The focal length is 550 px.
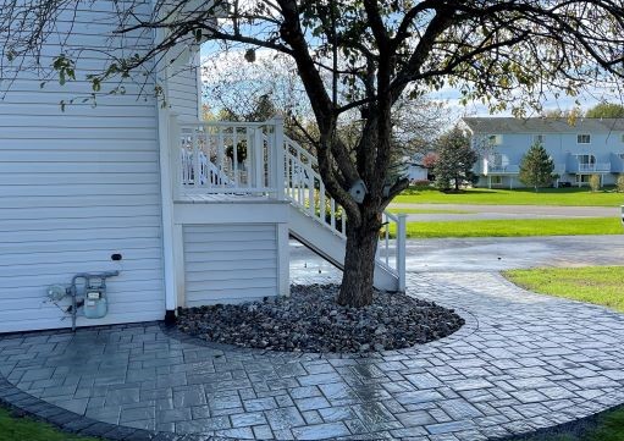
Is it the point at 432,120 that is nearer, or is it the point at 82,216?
the point at 82,216

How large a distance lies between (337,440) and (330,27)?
10.4 feet

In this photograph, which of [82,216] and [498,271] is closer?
[82,216]

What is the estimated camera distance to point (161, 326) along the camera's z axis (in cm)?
619

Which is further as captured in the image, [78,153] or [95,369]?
[78,153]

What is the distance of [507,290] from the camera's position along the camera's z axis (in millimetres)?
7973

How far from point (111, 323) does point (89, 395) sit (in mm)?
2102

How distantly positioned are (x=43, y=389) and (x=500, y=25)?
5.10 meters

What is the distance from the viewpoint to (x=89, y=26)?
593 cm

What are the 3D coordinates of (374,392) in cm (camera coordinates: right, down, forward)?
(47, 130, 413)

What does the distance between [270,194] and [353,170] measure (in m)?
1.29

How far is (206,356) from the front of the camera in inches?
202

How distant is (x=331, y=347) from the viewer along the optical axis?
5.25 m

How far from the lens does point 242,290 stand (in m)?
6.93

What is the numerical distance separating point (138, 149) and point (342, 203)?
2304 mm

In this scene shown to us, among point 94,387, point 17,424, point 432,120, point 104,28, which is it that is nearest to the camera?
point 17,424

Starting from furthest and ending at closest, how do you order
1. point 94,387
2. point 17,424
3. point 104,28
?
point 104,28 > point 94,387 > point 17,424

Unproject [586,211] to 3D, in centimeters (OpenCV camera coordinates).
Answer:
(1199, -37, 2365)

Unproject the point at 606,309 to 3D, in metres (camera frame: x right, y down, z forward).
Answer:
(3.63, 1.10, 6.66)

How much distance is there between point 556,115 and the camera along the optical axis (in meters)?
6.80

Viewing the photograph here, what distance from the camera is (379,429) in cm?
349

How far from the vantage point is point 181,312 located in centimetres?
660

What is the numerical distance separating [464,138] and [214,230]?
112 feet
